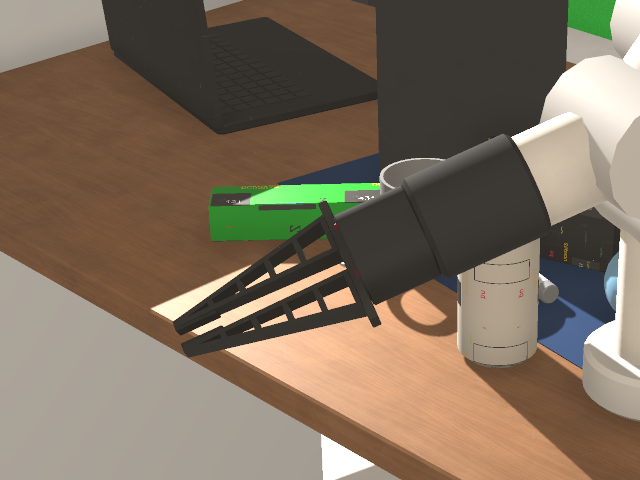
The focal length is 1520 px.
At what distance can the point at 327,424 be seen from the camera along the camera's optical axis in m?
1.147

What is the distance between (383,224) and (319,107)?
74.7cm

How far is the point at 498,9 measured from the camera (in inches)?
54.91

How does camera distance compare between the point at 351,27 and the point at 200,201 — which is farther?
the point at 351,27

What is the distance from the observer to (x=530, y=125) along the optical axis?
144.1 cm

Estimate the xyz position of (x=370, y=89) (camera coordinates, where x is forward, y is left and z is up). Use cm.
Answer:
(171.3, -5.7, 17.0)

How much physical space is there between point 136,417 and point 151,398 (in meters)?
0.035

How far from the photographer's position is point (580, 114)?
0.953 metres

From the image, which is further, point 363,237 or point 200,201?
point 200,201

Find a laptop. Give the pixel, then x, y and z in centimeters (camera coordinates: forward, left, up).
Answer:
(244, 61), at (181.1, 9.0, 21.3)

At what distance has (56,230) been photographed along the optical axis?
1438 mm

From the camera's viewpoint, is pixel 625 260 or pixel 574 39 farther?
pixel 574 39

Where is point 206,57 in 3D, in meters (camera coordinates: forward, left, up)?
(1.592, 0.119, 0.191)

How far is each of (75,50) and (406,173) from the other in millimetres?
696

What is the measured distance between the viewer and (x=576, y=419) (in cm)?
111.4

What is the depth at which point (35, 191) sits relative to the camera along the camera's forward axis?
4.992 ft

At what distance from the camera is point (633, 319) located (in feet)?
3.600

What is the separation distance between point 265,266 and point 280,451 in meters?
1.468
